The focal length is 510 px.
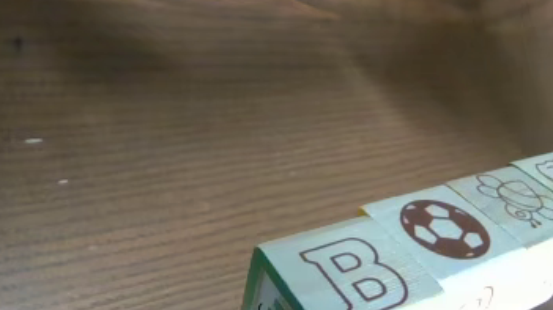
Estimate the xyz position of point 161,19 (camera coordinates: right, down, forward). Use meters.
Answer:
(-0.048, -0.057, 0.214)

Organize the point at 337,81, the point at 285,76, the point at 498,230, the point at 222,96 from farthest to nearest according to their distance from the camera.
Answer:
the point at 337,81 → the point at 285,76 → the point at 222,96 → the point at 498,230

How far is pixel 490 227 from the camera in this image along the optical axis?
12.1cm

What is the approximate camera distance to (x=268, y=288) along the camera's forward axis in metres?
0.102

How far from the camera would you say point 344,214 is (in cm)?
26.9

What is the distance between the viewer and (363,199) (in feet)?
0.914

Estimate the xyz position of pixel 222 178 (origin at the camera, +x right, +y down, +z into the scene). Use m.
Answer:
(-0.024, 0.010, 0.227)

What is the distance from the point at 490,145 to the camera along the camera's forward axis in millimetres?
357

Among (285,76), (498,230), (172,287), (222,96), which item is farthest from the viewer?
(285,76)

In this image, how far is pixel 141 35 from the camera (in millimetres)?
209

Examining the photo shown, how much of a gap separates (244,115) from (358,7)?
0.102 metres

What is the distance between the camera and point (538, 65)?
40.6 centimetres

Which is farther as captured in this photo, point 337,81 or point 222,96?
point 337,81

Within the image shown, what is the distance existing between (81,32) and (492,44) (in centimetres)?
28.9

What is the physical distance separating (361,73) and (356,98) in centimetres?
1.5

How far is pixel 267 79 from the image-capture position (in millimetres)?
245

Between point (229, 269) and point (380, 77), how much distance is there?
0.465ft

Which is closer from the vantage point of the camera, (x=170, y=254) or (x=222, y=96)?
(x=170, y=254)

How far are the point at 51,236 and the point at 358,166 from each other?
0.523 feet

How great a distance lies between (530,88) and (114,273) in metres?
0.342

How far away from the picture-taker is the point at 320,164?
261mm

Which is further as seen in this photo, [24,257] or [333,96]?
[333,96]

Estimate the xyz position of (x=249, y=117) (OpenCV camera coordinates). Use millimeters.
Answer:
(-12, -17, 238)
